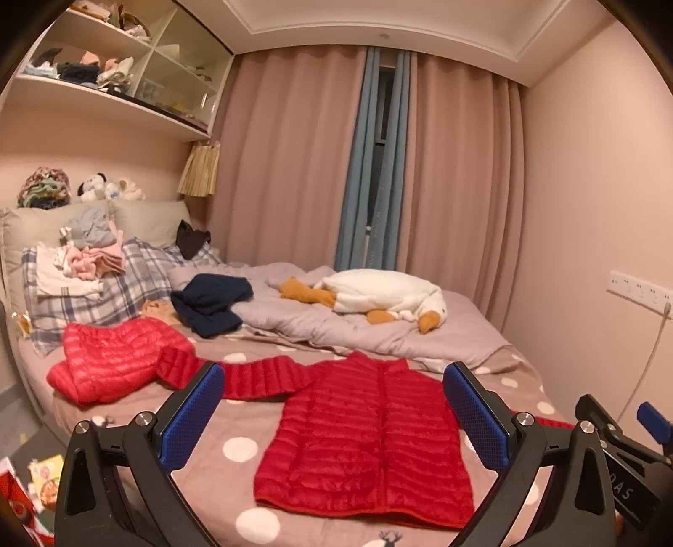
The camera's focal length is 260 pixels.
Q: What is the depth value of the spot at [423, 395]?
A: The camera is 60 cm from the spot at [423, 395].
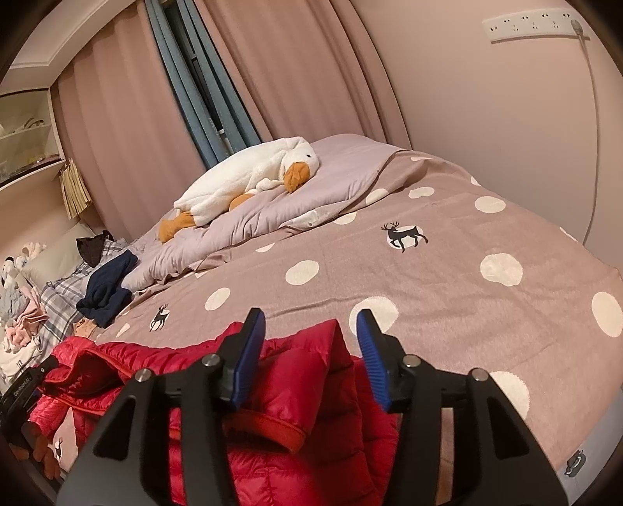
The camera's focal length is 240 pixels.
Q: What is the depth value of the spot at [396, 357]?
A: The camera is 8 cm from the spot at [396, 357].
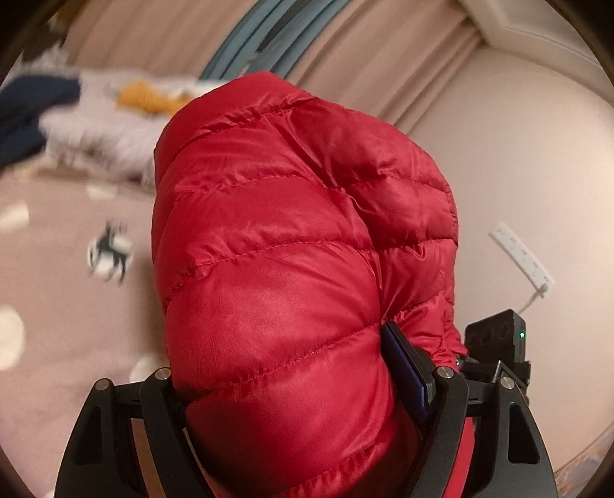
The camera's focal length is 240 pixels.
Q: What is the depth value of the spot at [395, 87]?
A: The camera is 107 cm from the spot at [395, 87].
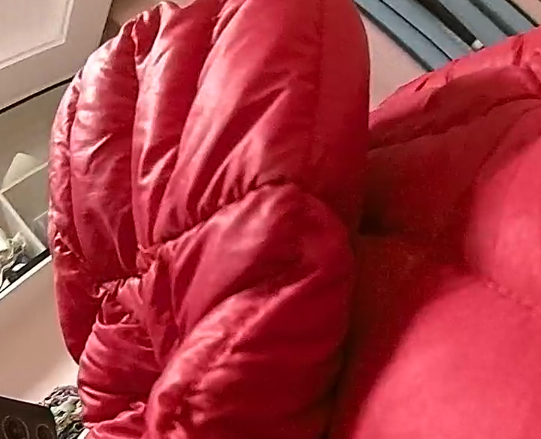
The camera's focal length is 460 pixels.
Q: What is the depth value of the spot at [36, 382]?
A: The camera is 151 cm from the spot at [36, 382].
